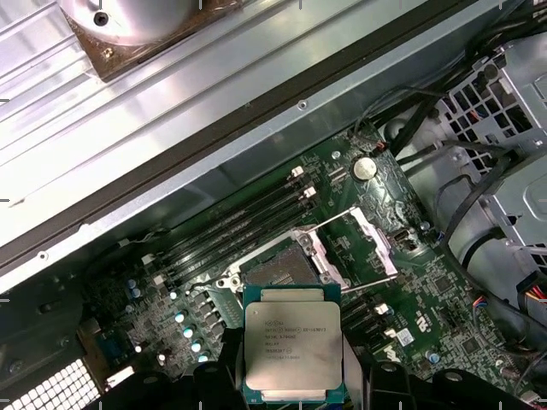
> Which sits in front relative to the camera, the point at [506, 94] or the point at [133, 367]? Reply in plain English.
The nearer one is the point at [506, 94].
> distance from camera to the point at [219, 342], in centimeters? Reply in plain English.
Somewhere near 29.4 cm.
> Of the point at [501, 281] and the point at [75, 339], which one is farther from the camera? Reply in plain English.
The point at [501, 281] is deeper.
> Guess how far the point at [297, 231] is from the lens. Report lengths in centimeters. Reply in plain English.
Estimated at 29.8 cm.
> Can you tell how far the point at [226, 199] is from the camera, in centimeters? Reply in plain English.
Close to 30.2 cm.
